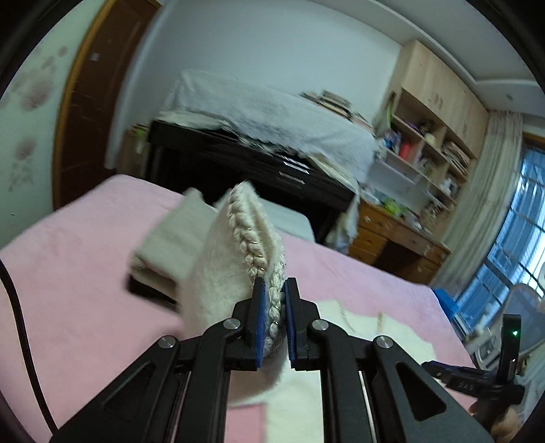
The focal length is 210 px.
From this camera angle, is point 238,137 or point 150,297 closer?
point 150,297

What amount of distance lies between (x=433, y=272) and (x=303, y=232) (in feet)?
5.18

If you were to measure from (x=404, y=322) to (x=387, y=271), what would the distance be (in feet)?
4.31

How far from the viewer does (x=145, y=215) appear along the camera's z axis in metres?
0.56

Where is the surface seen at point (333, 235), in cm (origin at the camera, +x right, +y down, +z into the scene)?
(44.5, 3.7, 144.1)

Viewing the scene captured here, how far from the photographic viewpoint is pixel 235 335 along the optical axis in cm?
7.2

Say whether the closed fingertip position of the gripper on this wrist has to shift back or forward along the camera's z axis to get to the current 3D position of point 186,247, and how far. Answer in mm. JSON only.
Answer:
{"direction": "forward", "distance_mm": 249}

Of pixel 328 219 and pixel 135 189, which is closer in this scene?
pixel 135 189

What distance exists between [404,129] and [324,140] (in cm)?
88.5

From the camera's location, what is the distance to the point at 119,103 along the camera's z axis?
57.95 inches

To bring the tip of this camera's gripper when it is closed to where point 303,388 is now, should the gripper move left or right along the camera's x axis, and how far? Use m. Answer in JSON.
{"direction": "right", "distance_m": 0.058}

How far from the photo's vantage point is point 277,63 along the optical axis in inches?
51.24

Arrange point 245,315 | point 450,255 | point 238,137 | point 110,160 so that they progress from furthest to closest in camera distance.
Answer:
point 110,160 > point 450,255 > point 238,137 > point 245,315

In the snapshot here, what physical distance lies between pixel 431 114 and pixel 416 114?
18.4 cm

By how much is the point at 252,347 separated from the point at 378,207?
5.115ft

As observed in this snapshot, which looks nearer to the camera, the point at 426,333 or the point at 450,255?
the point at 426,333

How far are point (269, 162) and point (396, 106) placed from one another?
4.064 feet

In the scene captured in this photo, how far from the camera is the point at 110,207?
51.2 cm

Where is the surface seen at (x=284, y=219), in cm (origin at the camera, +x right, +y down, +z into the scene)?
(7.4, -6.1, 115.8)

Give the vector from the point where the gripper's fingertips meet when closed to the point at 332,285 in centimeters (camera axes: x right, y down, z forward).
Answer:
(19.1, 13.4, 48.7)

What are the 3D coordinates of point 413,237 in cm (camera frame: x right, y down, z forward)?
(119.0, 5.5, 146.4)

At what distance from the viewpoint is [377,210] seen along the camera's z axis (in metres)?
1.38

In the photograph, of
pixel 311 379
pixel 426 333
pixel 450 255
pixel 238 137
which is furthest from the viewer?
pixel 450 255

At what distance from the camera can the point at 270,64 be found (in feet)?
4.29

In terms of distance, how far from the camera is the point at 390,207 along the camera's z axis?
1604 mm

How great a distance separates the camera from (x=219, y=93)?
121.1 centimetres

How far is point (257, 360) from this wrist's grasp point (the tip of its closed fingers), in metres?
0.07
